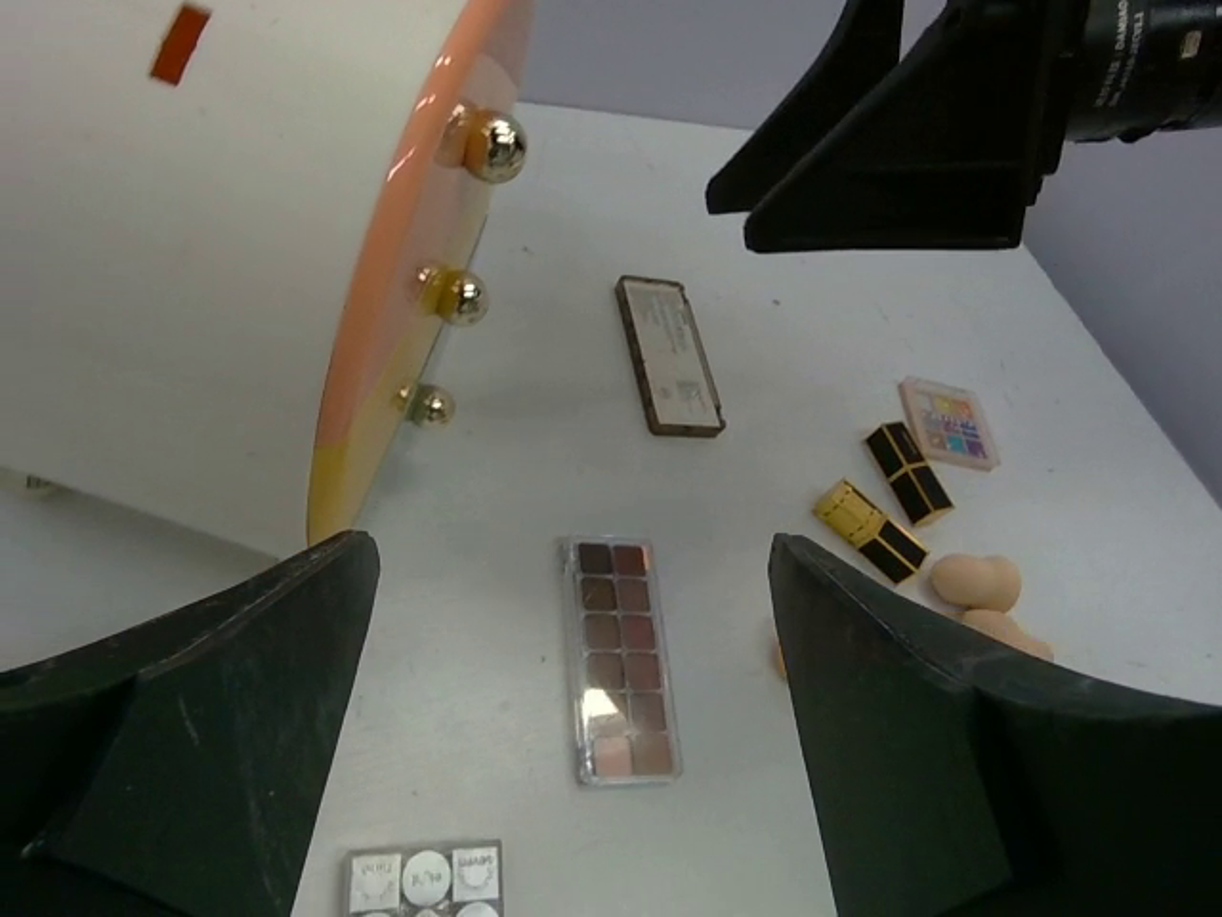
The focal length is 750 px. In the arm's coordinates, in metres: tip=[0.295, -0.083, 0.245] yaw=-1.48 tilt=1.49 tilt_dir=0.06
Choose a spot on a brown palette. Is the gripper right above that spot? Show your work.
Brown palette: at (623, 656)
Going straight down, the gripper lands at: (400, 779)
Offset right in the image ≈ 0.105 m
Offset up in the image ≈ 0.069 m
Image right, in the arm's axes = (cos(yaw), sin(yaw)) = (cos(-1.48), sin(-1.48)) = (0.091, -0.996)
Image up, in the arm's axes = (-sin(yaw), cos(yaw)) = (0.996, 0.091)
Move = offset right × image right + offset up × image up = 0.105 × (0.091, -0.996) + 0.069 × (0.996, 0.091) = (0.078, -0.098) m
New position = tip + move = (0.295, -0.083) + (0.078, -0.098) = (0.373, -0.181) m
Length of the move = √(0.078² + (-0.098)²) = 0.125 m
Lined up (within 0.02 m)? 0.125 ≥ 0.02, so no
